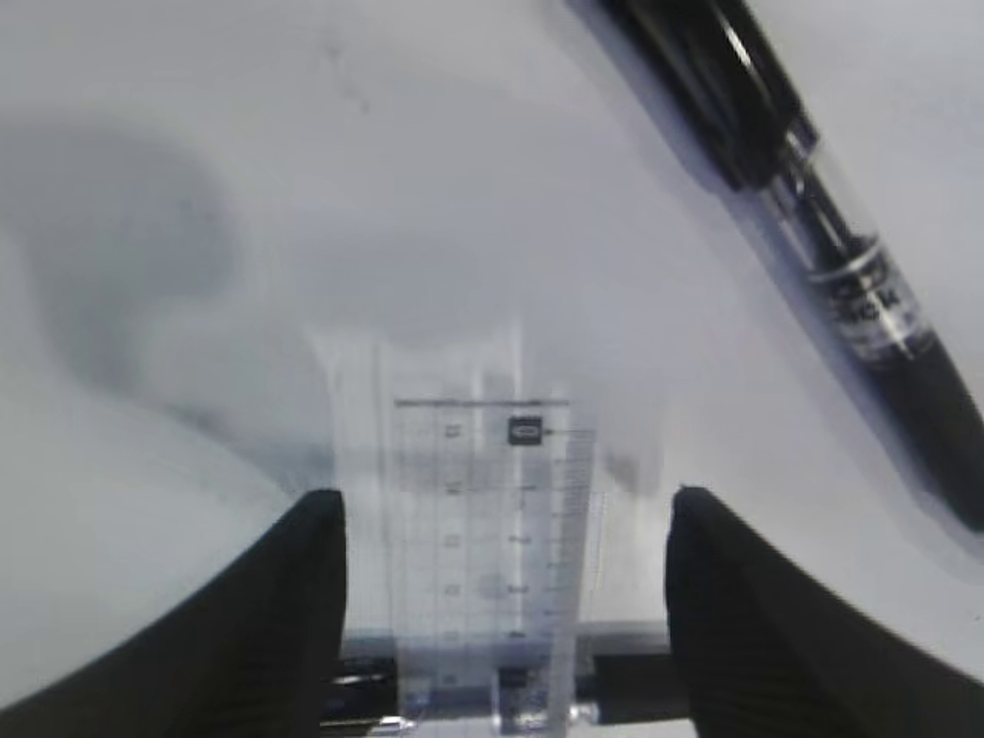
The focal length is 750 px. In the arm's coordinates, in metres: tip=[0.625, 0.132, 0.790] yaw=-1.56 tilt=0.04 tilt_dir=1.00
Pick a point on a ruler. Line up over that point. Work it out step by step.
Ruler: pixel (492, 523)
Where the gripper would land: (509, 495)
Gap right in the picture: about -0.002 m
Gap up in the picture: about -0.006 m
Picture right, in the arm's axes = (cos(yaw), sin(yaw)) = (cos(-1.56), sin(-1.56)) = (0.011, -1.000)
Picture up, in the arm's axes = (-sin(yaw), cos(yaw)) = (1.000, 0.011)
Move = gap right * picture right + gap up * picture up = -0.002 * (0.011, -1.000) + (-0.006) * (1.000, 0.011) = (-0.006, 0.002) m
New position = tip + move = (0.625, 0.132) + (-0.006, 0.002) = (0.619, 0.134) m
Distance to move = sqrt((-0.006)^2 + 0.002^2) = 0.006 m
Lined up before the move (within 0.02 m)? 0.006 < 0.02, so yes
